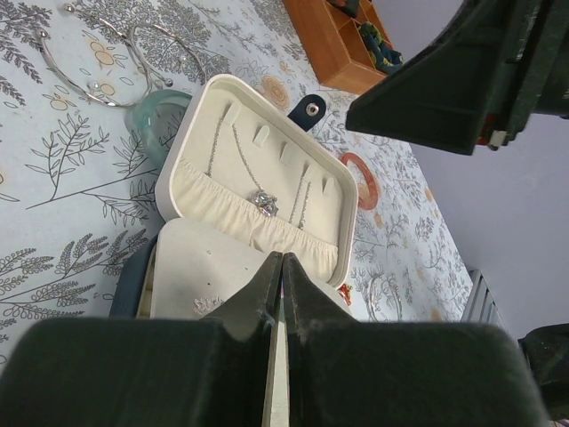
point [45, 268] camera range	15.4 centimetres
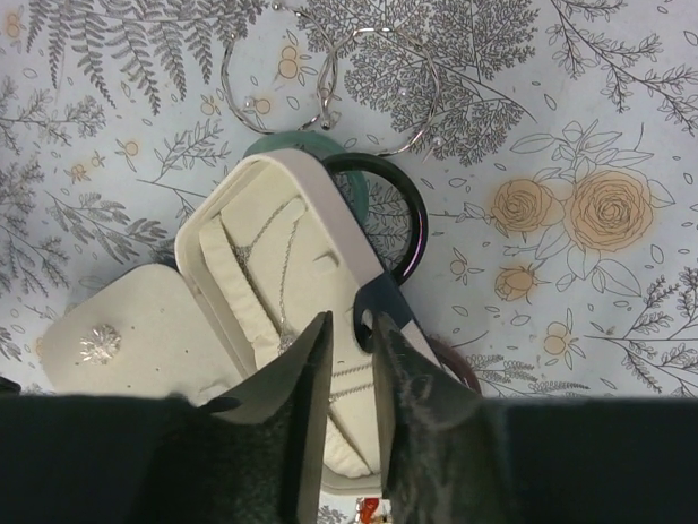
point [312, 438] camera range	9.7 centimetres
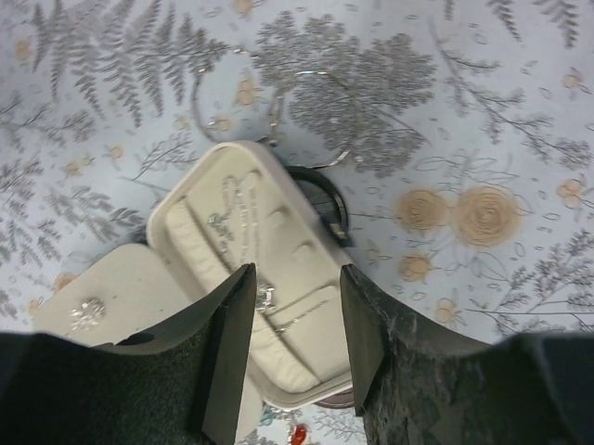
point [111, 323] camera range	24.1 centimetres
